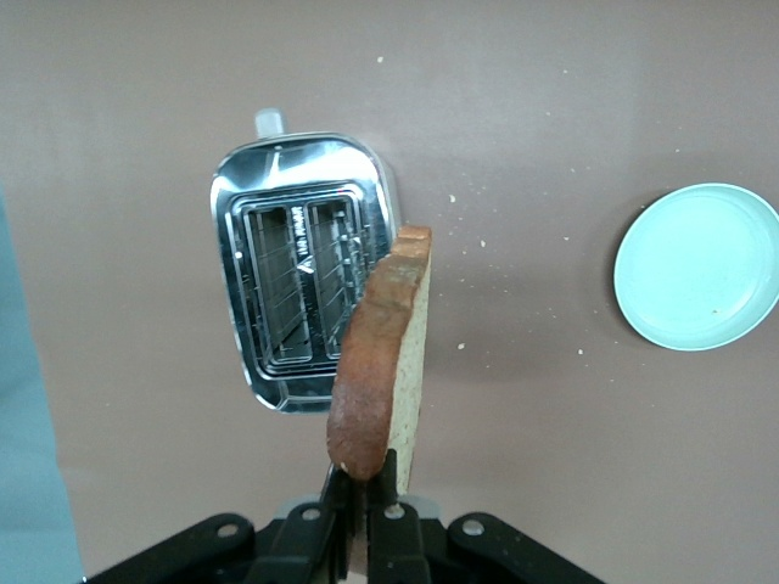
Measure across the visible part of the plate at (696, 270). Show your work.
Actual span ~ 19.8 cm
Opposite edges: (696, 185), (696, 349)
Apparent span = 349 - 185 = 164 px
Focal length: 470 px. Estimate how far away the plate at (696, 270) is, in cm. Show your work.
Distance from the camera = focal length * actual span / apparent span = 470 * 19.8 / 164 = 56.7 cm
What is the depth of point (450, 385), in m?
0.620
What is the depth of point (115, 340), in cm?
63.2
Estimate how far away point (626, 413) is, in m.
0.616
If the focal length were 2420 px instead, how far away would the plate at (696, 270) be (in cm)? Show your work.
Distance from the camera = focal length * actual span / apparent span = 2420 * 19.8 / 164 = 292.2 cm
